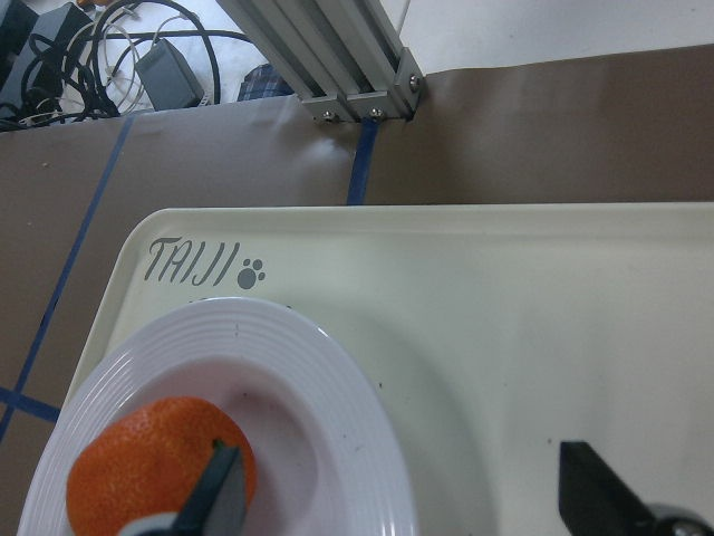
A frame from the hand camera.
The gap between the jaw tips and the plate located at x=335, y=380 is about 7 centimetres.
